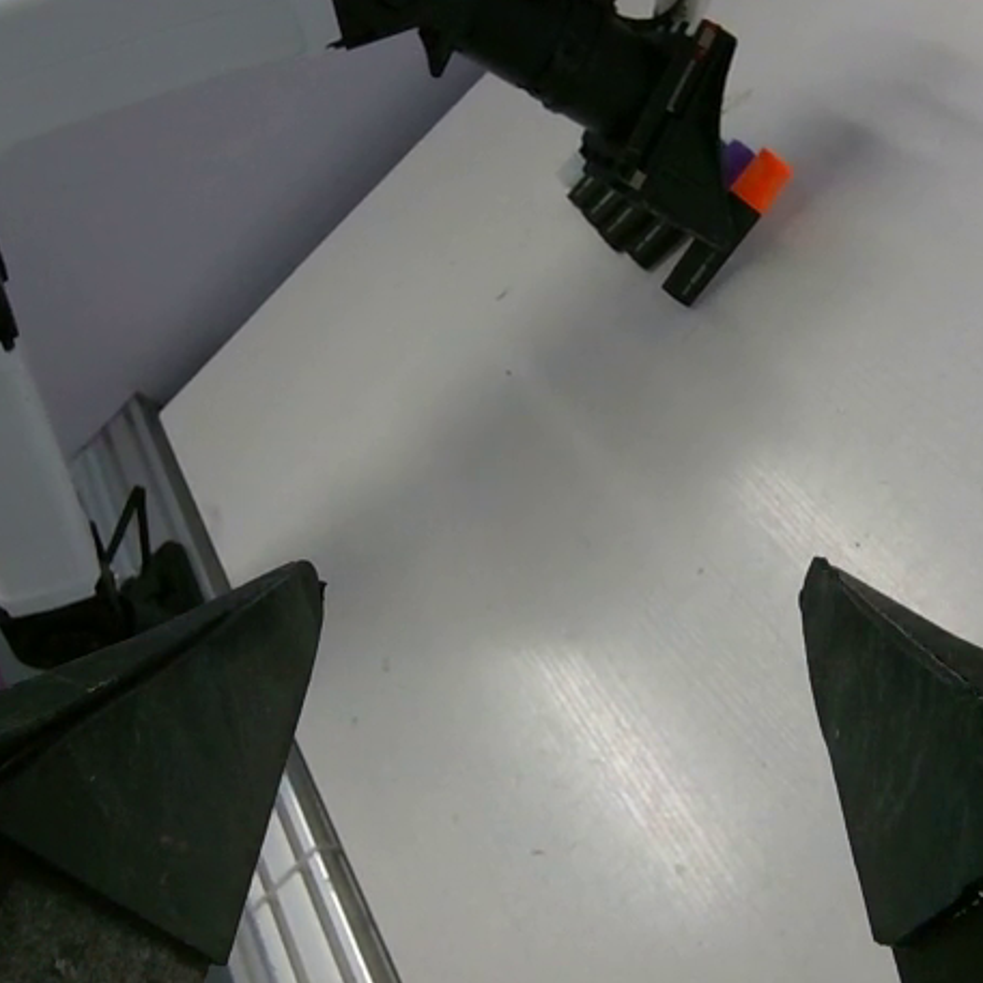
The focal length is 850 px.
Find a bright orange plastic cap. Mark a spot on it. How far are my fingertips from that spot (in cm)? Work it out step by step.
Where the fingertips would meet: at (556, 584), depth ≈ 14.9 cm
Bright orange plastic cap: at (768, 173), depth ≈ 51.8 cm
Forward = object depth − fingertip depth = 51.8 − 14.9 = 36.9 cm
Right of the fingertips ≈ 11.7 cm
Down from the fingertips ≈ -20.6 cm
Total distance = √(forward² + right² + down²) = √(36.9² + 11.7² + (-20.6)²) = 43.9 cm
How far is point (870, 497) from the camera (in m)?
0.45
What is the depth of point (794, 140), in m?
0.57
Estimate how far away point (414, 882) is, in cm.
49.2
